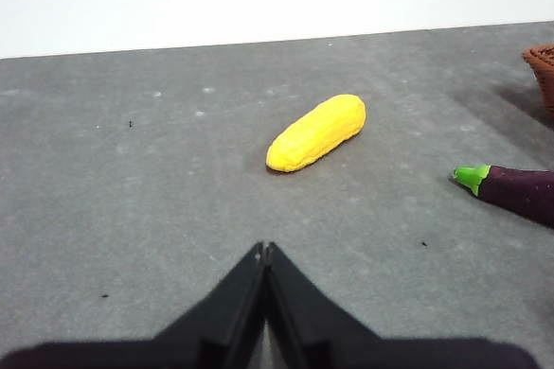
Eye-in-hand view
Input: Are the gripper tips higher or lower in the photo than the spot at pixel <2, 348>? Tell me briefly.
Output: The gripper tips are higher in the photo.
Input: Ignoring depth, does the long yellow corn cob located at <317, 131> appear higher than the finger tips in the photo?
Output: Yes.
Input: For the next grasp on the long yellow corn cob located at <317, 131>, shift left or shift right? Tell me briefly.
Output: Right, as far as I can tell.
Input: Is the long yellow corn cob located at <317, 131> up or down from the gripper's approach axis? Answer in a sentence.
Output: It's down.
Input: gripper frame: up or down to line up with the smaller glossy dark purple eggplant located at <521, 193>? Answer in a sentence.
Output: Go down.
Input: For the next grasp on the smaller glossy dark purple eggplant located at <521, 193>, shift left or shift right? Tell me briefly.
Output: Right, as far as I can tell.
